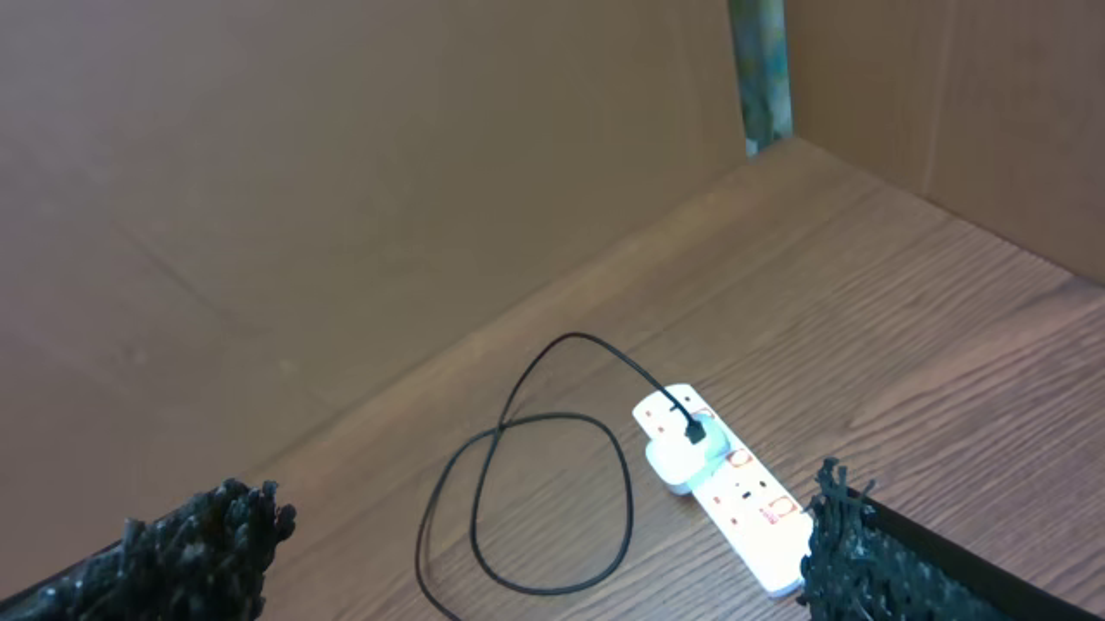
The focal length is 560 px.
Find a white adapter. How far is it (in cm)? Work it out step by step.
Position in the image: (712, 468)
Edge pixels: (705, 508), (757, 460)
Size in the image = sqrt((757 - 705)^2 + (508 - 460)^2) = 71 px
Real size ≈ 6.3 cm
Depth = focal length * real size / size in the image = 560 * 6.3 / 71 = 49.7 cm
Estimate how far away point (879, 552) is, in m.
0.08
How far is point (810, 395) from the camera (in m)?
0.53
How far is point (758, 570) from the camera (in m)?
0.44
